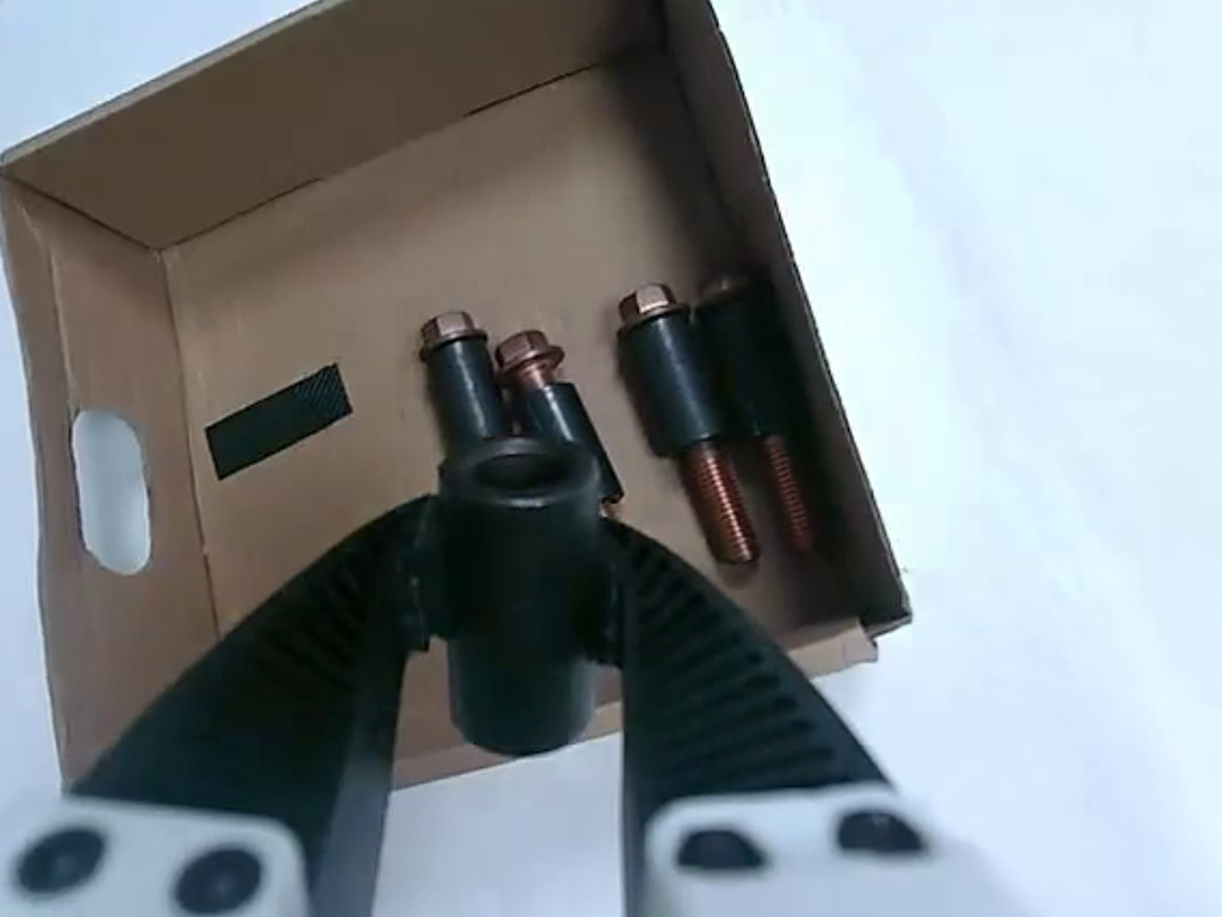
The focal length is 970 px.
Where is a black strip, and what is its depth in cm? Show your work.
Position in the image: (302, 410)
Opposite edges: (266, 399), (289, 445)
Apparent span = sqrt((289 - 266)^2 + (445 - 399)^2) = 51 px
True span ≈ 1.6 cm
Distance from the camera = focal length * true span / apparent span = 970 * 1.6 / 51 = 30.4 cm
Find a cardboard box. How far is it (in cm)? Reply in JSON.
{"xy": [502, 130], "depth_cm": 28.5}
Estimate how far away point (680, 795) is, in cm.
8.2
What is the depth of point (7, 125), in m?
0.353
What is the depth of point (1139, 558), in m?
0.219
